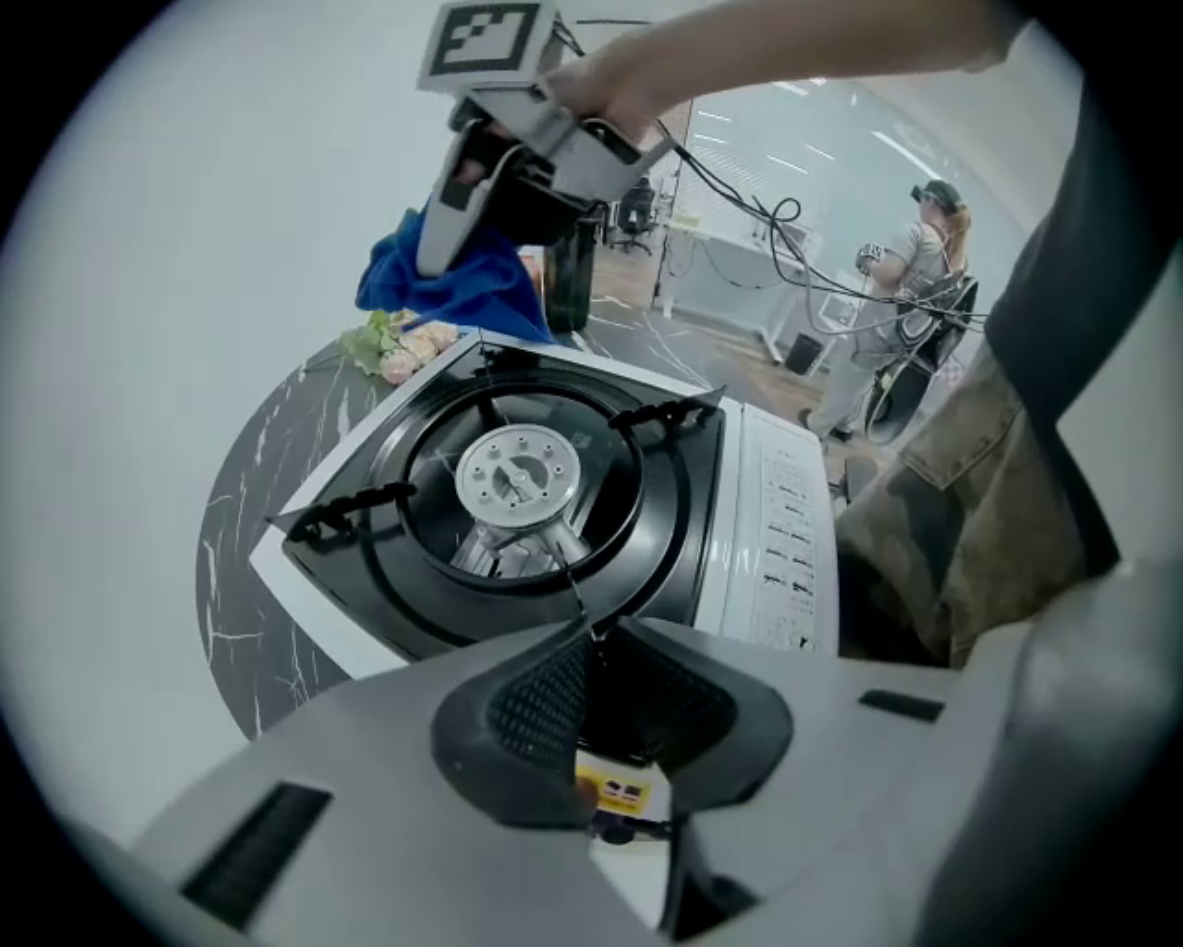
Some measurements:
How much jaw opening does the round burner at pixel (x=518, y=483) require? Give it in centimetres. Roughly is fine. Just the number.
7
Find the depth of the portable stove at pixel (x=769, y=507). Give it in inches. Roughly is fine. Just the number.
6
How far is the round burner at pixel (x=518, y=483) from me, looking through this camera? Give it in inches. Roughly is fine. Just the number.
6
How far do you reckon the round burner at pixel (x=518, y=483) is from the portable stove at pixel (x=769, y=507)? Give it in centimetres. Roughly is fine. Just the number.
14
